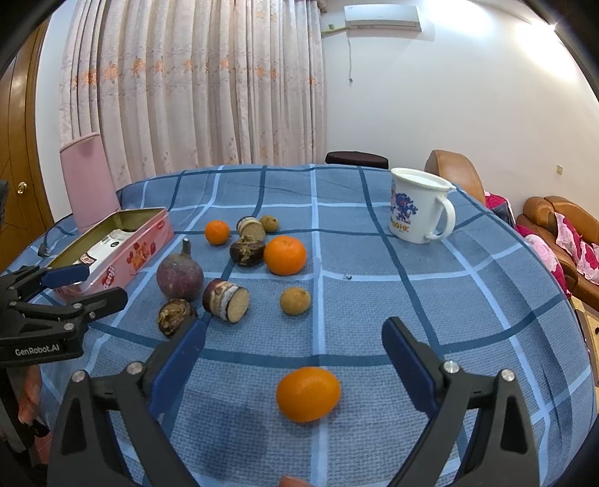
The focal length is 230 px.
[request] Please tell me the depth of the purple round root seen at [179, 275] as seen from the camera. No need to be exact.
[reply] The camera is 20 centimeters from the purple round root seen at [179, 275].
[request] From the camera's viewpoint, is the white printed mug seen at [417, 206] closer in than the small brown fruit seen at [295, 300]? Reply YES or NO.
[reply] NO
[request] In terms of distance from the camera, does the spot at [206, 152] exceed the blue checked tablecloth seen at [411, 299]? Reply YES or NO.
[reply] YES
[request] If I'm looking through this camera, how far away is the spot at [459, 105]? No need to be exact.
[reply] The depth is 148 centimeters.
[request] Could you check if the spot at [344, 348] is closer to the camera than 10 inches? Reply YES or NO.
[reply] YES
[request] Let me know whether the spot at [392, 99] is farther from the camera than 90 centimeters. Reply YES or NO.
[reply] YES
